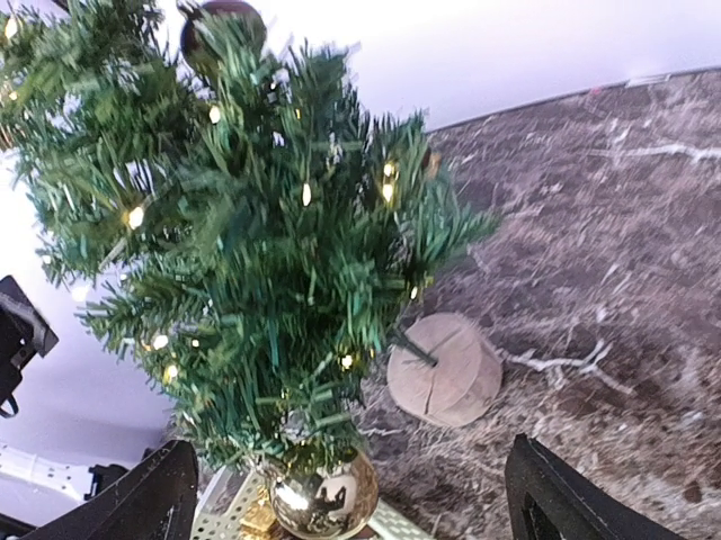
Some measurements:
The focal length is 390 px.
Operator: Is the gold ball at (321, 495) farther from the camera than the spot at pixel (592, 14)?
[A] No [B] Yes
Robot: [A]
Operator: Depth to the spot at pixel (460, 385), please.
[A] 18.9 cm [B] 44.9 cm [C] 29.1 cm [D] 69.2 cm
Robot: [C]
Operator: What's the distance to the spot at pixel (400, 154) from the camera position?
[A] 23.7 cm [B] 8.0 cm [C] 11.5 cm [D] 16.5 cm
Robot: [D]
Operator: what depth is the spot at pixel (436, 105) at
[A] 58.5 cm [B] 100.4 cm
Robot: [A]
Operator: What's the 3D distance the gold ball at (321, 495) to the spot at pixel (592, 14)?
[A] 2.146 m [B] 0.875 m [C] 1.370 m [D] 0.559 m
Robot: [D]
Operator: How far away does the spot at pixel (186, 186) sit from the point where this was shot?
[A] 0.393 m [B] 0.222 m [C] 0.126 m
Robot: [C]
